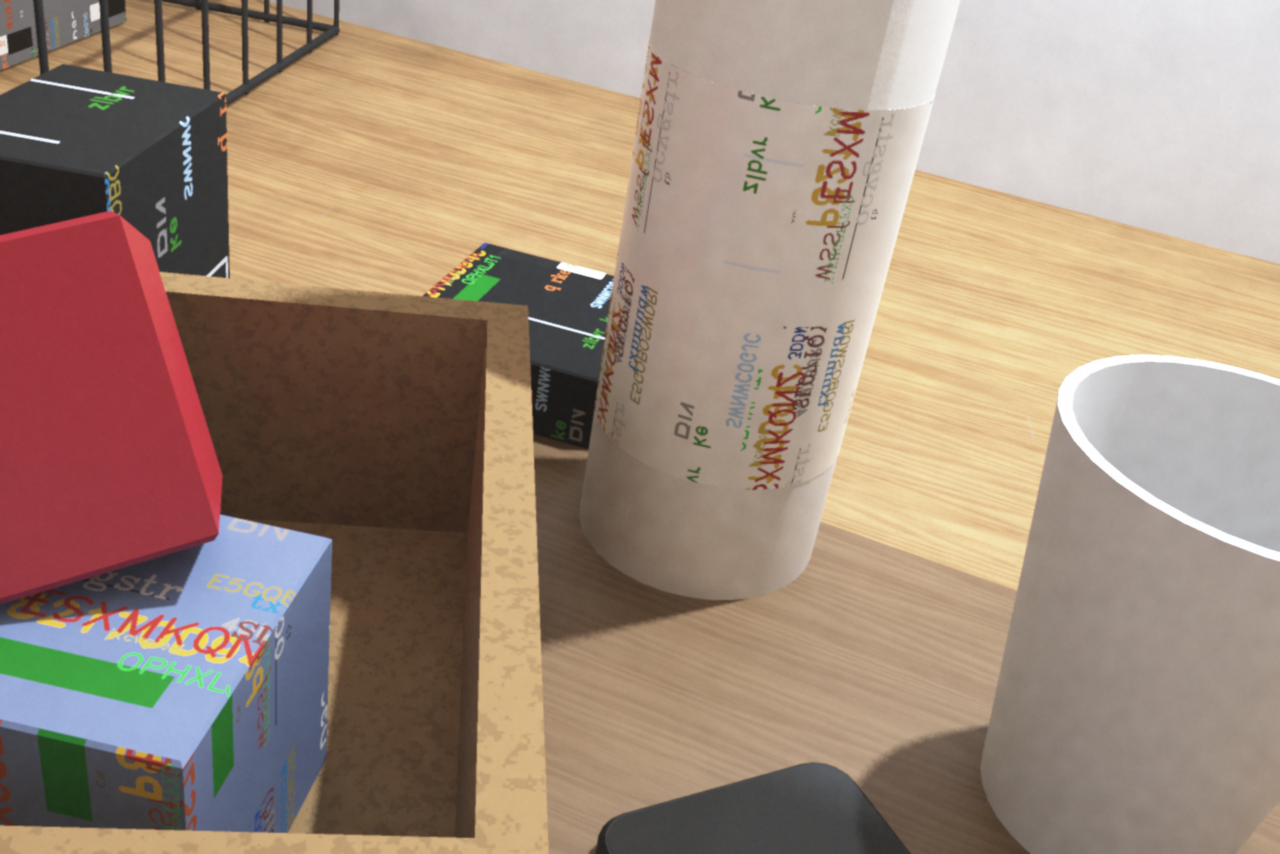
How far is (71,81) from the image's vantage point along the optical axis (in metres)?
0.43

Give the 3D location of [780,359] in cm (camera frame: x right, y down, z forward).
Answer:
(3.7, -1.8, 33.4)

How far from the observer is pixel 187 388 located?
277 millimetres

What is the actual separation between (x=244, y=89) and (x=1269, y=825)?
0.60m

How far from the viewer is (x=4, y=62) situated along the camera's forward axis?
67.9cm

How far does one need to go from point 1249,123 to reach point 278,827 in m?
0.64

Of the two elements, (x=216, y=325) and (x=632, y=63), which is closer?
(x=216, y=325)

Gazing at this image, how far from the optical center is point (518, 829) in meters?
0.20

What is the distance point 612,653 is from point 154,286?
15.5cm

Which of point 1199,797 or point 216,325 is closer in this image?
point 1199,797

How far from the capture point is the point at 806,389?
0.34 meters

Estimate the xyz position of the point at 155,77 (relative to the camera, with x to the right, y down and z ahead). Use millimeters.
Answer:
(-273, -197, 711)

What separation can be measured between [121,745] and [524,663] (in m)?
0.07

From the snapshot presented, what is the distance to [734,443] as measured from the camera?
0.35 meters

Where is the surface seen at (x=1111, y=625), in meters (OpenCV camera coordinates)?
(0.099, 0.042, 0.264)

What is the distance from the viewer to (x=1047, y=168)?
29.24 inches

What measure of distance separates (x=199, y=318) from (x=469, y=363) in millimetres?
72

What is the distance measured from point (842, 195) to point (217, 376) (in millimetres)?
175

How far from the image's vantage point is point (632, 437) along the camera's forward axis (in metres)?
0.36

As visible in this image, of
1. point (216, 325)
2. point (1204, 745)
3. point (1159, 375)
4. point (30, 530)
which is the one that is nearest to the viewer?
point (30, 530)

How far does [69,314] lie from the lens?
0.735 feet

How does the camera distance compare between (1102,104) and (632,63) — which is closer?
(1102,104)

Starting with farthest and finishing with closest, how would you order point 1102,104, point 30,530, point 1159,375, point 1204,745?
point 1102,104, point 1159,375, point 1204,745, point 30,530
